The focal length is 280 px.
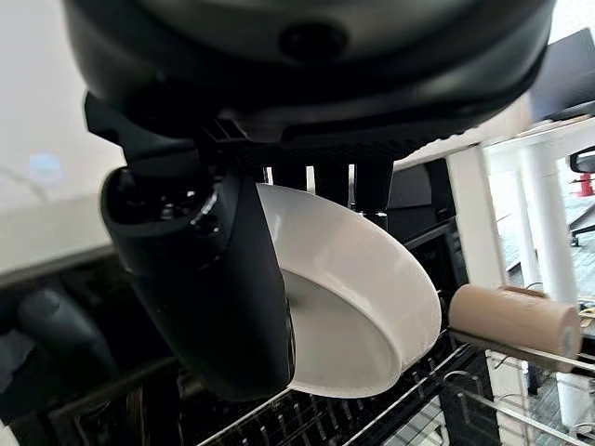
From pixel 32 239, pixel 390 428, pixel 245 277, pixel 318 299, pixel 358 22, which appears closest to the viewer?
pixel 358 22

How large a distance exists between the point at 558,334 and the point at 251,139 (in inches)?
13.77

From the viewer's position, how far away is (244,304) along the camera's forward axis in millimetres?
67

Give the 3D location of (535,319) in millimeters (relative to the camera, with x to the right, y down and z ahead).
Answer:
(238, 87, 283)

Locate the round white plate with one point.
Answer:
(358,308)

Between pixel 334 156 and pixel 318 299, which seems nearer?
pixel 334 156

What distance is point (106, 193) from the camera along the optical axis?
0.059 meters

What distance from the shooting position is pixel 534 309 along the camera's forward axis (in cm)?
28.9

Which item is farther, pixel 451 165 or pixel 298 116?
pixel 451 165

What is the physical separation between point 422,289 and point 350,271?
4.1 cm

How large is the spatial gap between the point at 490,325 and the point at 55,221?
1.346ft

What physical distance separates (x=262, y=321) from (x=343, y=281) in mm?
42

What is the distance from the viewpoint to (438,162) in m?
0.416

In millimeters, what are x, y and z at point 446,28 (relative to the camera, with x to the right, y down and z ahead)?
(20, -28, 38)

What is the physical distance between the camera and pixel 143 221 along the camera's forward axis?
2.26 inches

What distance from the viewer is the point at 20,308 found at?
0.192 m

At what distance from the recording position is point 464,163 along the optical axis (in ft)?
1.479

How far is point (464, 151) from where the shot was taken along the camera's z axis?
0.450m
